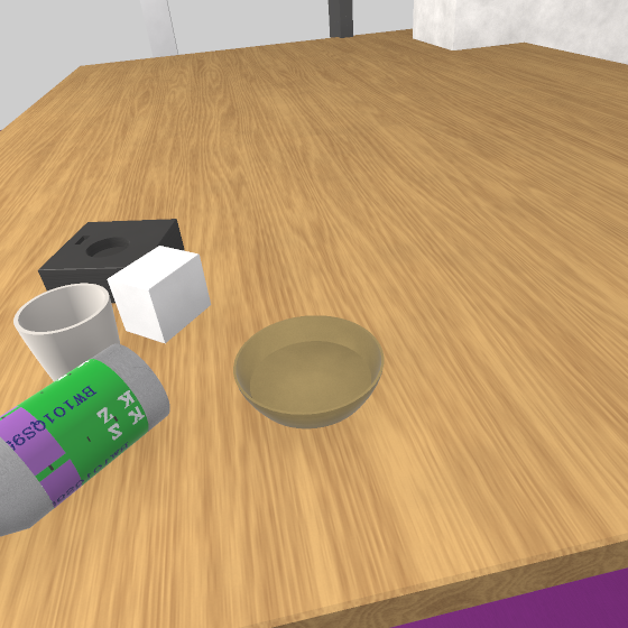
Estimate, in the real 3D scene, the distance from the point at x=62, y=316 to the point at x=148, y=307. 0.05 m.
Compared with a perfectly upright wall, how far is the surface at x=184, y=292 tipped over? 0°.
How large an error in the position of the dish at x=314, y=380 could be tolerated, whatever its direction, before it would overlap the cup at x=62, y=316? 0.07 m.
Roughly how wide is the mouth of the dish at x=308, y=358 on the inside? 0.09 m.
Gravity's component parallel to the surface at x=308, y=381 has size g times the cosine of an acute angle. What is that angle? 90°.
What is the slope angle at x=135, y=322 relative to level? 90°.
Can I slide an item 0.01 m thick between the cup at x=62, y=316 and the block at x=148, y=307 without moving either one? Yes.
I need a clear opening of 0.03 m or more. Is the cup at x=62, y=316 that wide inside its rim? Yes.
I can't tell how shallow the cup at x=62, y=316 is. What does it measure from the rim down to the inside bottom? 0.05 m.
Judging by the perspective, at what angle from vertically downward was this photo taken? 55°.
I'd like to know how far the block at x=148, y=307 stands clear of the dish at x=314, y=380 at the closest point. 0.07 m.
